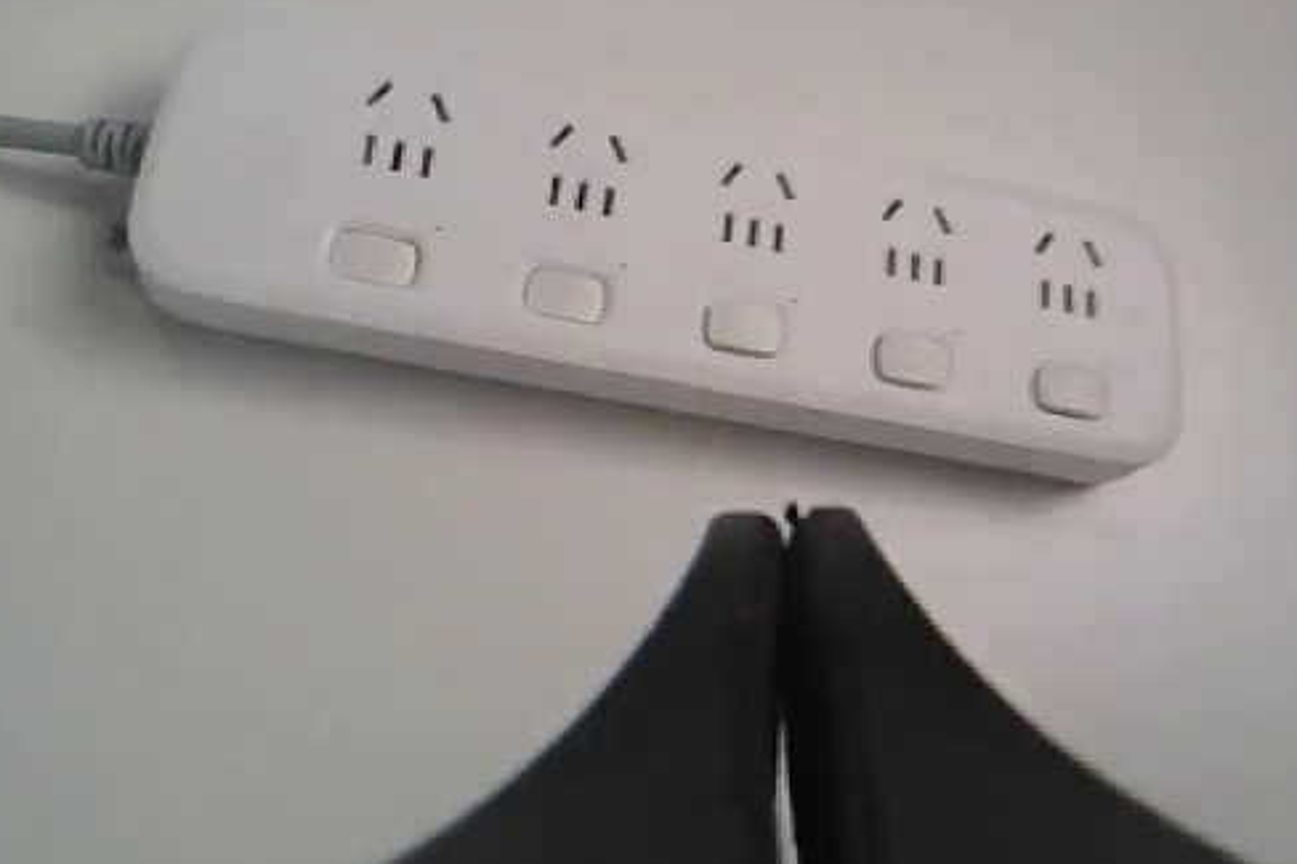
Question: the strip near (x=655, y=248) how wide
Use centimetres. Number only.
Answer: 6.7

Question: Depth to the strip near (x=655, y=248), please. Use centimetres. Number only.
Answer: 29.5

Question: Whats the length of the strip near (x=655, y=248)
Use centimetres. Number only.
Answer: 23.8

